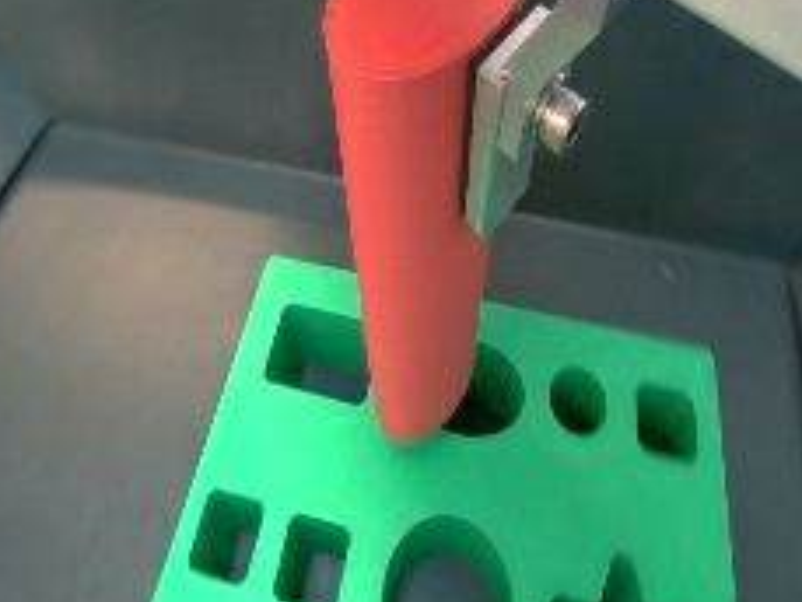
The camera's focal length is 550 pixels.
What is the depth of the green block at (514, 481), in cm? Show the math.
Actual size ≈ 23.4 cm
Edges: (194, 481), (723, 481)
Size in the image = 723 − 194 = 529 px
Distance from the camera = focal length × actual size / size in the image = 550 × 23.4 / 529 = 24.3 cm
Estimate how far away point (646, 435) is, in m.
0.281
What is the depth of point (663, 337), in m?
0.324
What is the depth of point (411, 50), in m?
0.105
